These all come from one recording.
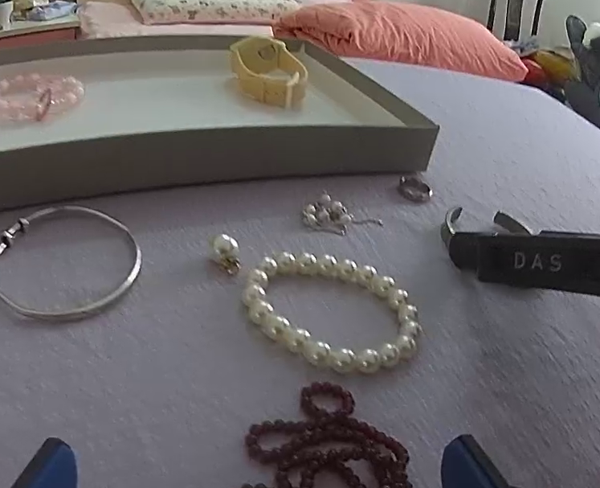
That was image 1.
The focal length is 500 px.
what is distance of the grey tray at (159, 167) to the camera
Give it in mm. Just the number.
244
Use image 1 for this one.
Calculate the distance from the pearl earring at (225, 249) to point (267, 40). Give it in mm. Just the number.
256
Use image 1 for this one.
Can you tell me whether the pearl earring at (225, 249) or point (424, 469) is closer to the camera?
point (424, 469)
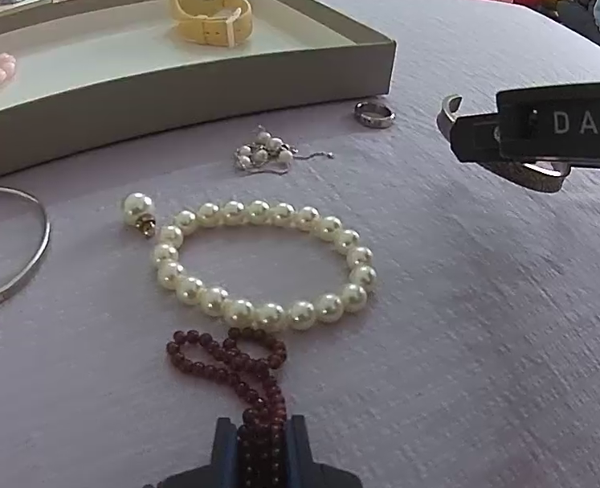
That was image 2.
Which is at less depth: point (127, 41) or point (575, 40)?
point (127, 41)
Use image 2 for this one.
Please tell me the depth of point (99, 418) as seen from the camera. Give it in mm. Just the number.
124
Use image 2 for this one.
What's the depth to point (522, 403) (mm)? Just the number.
141
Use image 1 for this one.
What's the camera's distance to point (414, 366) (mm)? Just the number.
190
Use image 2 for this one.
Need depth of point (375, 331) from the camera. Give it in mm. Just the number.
157
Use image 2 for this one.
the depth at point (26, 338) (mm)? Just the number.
141
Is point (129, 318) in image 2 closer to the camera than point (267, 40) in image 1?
yes
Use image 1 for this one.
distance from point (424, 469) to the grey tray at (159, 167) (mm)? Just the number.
187
